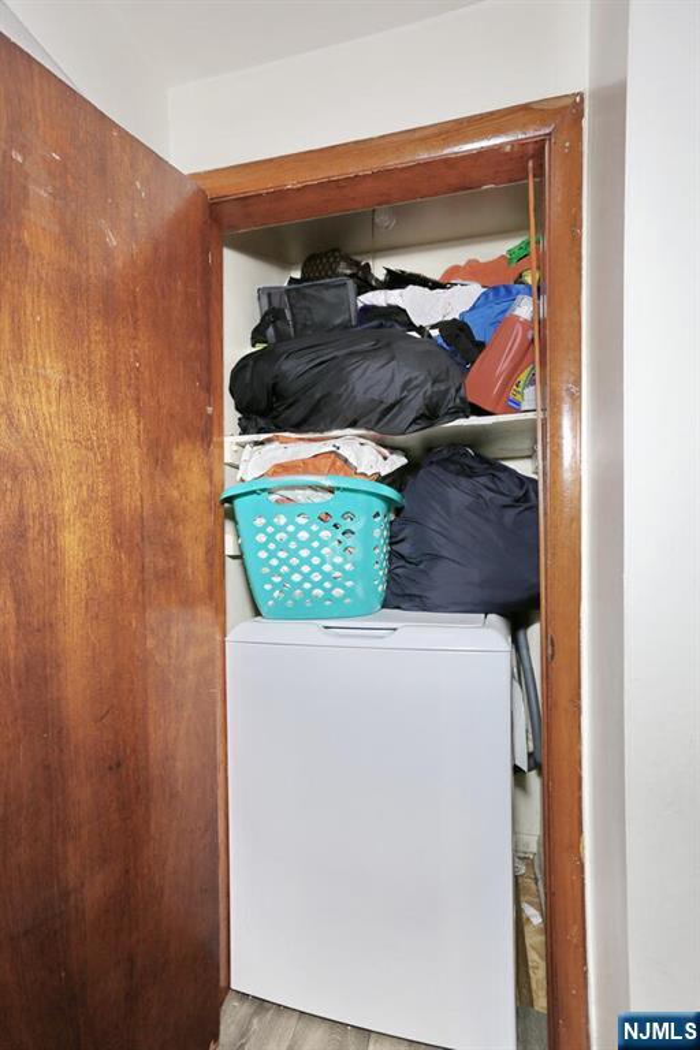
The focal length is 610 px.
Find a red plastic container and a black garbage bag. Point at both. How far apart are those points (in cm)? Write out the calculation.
Red plastic container: pixel (505, 364), depth: about 153.2 cm
Black garbage bag: pixel (349, 383), depth: about 150.5 cm
Gap in the image plane: about 39.3 cm
Depth gap = 153.2 - 150.5 = 2.7 cm
Distance = sqrt(gap in the image plane^2 + depth gap^2) = sqrt(39.3^2 + 2.7^2) = 39.4 cm
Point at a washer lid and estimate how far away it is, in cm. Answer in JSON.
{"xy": [382, 630], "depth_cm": 147.9}
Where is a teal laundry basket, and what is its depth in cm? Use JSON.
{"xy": [315, 544], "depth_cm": 150.4}
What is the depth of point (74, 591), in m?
1.12
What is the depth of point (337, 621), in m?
1.53
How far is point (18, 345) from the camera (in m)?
1.02
